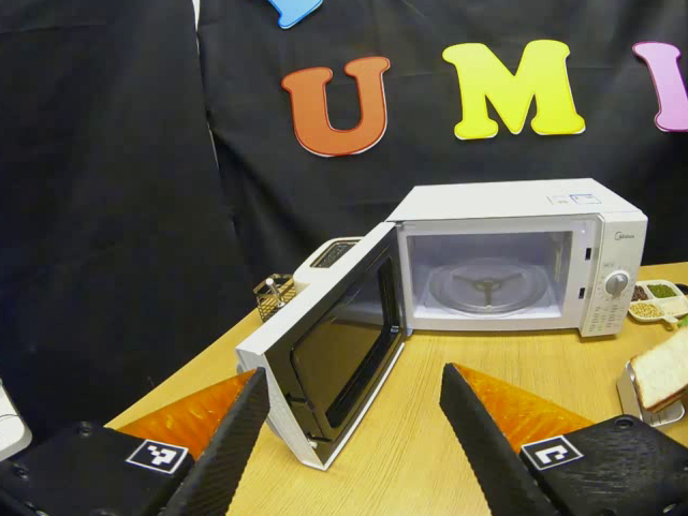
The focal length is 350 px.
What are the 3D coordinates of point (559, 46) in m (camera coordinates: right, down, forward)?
(0.522, -0.569, 0.553)

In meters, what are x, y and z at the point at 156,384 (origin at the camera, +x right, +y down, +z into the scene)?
(-0.566, 0.446, 0.861)

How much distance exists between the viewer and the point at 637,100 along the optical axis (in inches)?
20.36

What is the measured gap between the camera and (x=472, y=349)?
1.661ft

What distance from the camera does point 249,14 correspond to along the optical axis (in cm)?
73.5

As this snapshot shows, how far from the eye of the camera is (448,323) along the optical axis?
0.549 meters

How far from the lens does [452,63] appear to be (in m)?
0.666

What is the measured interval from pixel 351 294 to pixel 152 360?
79.8 centimetres

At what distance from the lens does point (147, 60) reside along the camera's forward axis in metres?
0.680

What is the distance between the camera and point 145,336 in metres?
0.835

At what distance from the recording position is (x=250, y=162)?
90.7cm

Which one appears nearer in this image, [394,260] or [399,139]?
[394,260]

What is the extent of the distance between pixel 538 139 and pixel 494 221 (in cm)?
43.8

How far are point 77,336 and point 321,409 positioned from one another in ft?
2.526

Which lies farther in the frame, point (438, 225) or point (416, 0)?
point (416, 0)

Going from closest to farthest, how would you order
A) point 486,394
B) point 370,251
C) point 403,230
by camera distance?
point 486,394 < point 370,251 < point 403,230

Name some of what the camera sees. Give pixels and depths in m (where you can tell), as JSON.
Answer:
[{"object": "toaster", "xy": [327, 256]}, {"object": "desk", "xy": [416, 478], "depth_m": 0.299}, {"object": "microwave door", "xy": [334, 353], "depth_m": 0.354}, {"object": "wire basket", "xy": [268, 296]}, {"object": "side shelf", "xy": [6, 430]}]

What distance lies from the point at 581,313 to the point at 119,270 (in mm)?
1017
